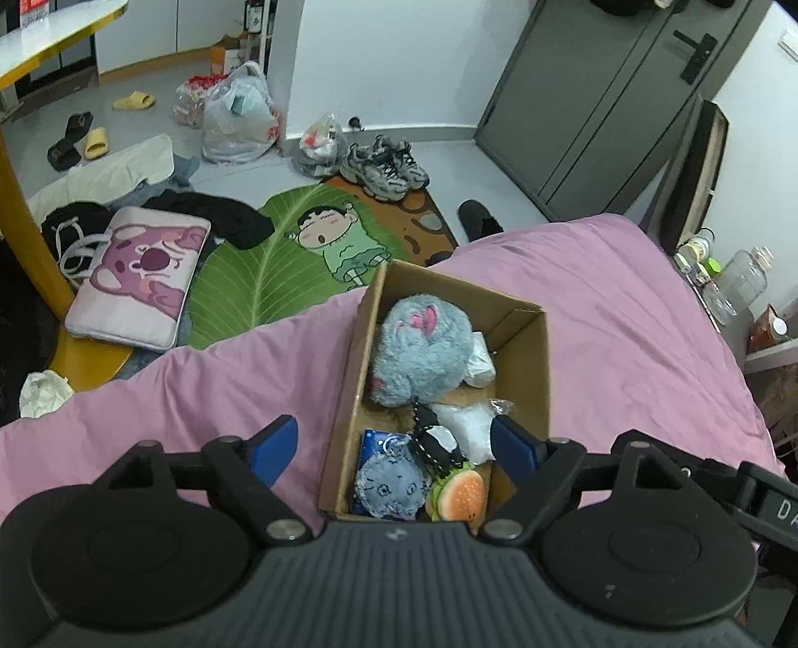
depth reading for the blue packet (cm) = 27.3
width across the grey fluffy rabbit plush (cm) = 7.2
closer to camera (the cardboard box located at [513, 325] vs the green leaf rug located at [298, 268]) = cardboard box
